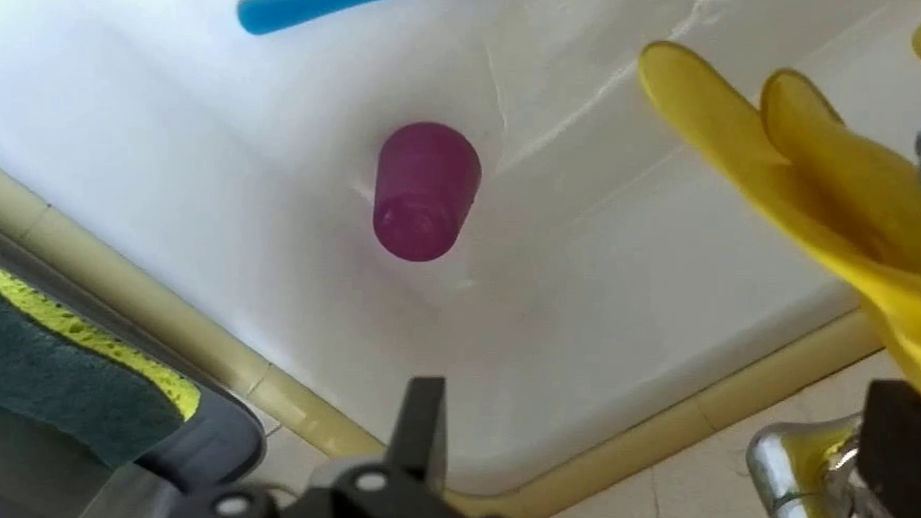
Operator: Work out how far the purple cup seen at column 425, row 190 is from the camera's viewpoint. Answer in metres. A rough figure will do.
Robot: Roughly 0.51 m.
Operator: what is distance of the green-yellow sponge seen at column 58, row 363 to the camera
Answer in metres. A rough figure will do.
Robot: Roughly 0.38 m.
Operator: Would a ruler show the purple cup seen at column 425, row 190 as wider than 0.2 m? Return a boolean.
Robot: False
